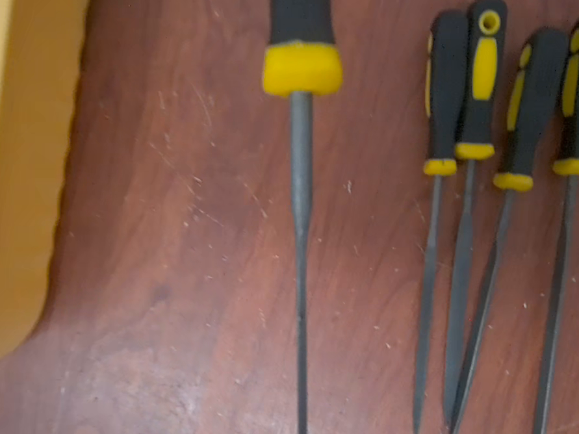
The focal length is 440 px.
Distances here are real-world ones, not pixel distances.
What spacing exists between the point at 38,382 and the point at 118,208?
3.62 inches

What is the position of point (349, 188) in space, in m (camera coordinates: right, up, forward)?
(0.028, 0.012, 0.202)

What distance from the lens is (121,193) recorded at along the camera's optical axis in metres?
0.21

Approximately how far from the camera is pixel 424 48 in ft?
0.66

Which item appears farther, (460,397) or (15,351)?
(15,351)

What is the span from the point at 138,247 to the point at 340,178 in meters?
0.10

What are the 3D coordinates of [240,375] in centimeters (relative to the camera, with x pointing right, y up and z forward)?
(-2.3, -7.1, 20.7)

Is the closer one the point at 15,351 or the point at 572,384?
the point at 572,384

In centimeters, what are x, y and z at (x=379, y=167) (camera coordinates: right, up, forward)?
(4.1, 2.1, 20.1)

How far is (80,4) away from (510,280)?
0.726 ft

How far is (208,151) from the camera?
0.21 meters

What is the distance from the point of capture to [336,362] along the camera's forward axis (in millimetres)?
202

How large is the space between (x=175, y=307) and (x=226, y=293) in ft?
0.08

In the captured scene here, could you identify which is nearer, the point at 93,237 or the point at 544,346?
the point at 544,346

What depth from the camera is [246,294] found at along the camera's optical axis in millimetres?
207

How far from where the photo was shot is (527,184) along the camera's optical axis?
0.590 feet

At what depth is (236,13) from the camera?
208 mm

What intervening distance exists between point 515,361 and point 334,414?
0.09m

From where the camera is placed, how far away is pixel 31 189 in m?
0.18

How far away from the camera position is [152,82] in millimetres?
211

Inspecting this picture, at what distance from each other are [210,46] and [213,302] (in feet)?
0.36
